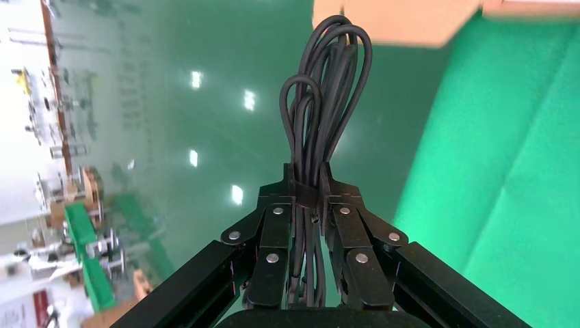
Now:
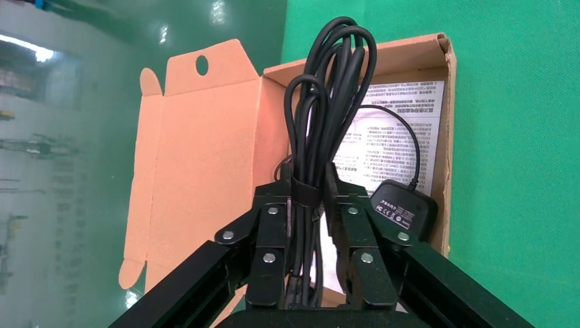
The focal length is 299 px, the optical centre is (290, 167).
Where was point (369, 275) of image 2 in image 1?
on the gripper
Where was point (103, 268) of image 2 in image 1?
[270, 38]
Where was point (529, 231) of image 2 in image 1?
out of view
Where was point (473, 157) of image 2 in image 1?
out of view
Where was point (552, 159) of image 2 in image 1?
out of view
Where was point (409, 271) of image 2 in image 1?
on the gripper
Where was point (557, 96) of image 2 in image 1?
out of view
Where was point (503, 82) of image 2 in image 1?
out of view
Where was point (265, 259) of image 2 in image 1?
on the gripper
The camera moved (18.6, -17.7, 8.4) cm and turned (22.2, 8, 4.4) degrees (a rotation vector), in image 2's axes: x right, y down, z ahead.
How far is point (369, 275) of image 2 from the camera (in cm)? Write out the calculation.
In image 1: it moves with the camera, so can't triangulate
Estimated depth ≈ 8.5 cm
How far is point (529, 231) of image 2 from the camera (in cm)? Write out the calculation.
In image 1: out of view, so can't triangulate
Estimated depth ≈ 20.0 cm
